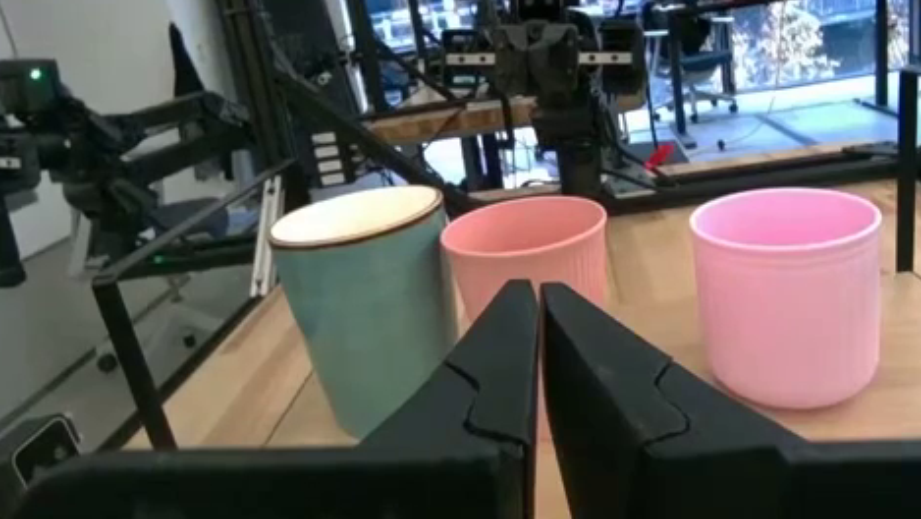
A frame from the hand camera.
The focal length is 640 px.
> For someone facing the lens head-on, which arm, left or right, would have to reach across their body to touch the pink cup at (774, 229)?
right
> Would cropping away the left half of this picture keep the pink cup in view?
yes
